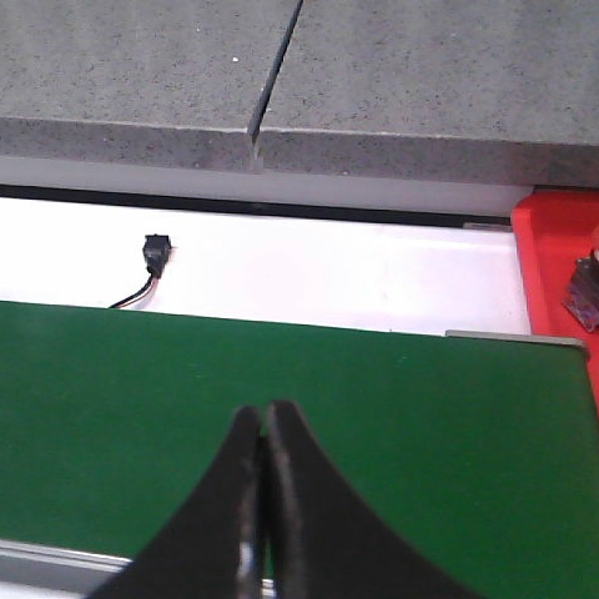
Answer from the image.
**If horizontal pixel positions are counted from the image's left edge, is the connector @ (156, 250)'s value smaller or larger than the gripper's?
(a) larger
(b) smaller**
b

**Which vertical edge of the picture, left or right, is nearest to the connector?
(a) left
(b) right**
a

